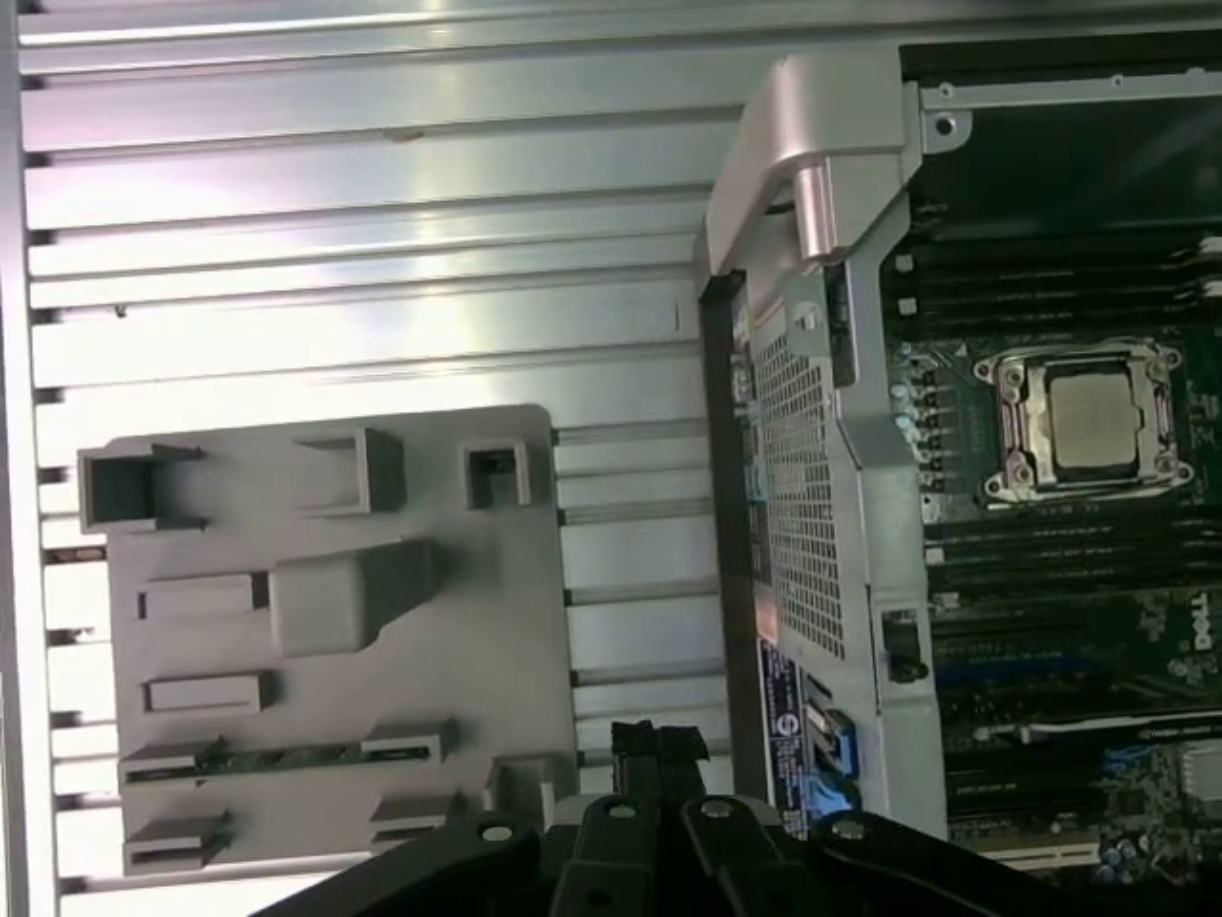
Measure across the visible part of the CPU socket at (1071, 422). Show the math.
Physical size: about 8.3 cm
Endpoints: (1002, 428), (1173, 414)
Size in the image = sqrt((1173 - 1002)^2 + (428 - 414)^2) = 172 px
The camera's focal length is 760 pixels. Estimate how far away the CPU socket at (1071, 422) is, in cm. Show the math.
Depth = focal length * physical size / size in the image = 760 * 8.3 / 172 = 36.7 cm
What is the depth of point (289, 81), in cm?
38.1
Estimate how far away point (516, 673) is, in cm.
36.5
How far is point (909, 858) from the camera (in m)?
0.107
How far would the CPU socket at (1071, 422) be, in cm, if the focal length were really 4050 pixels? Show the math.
Depth = focal length * physical size / size in the image = 4050 * 8.3 / 172 = 195.4 cm
